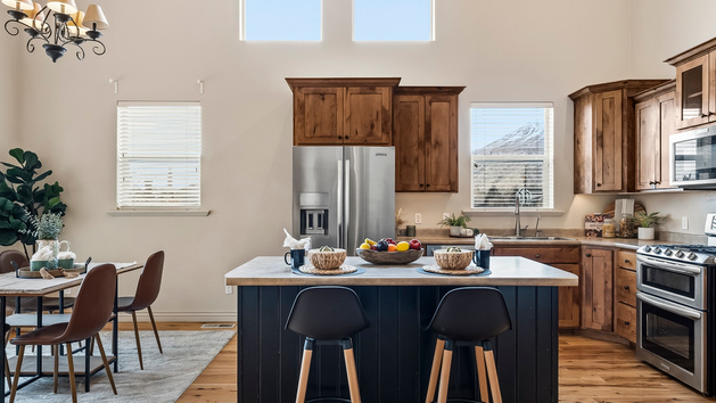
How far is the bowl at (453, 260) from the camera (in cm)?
250.0
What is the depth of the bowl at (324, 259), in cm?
249.3
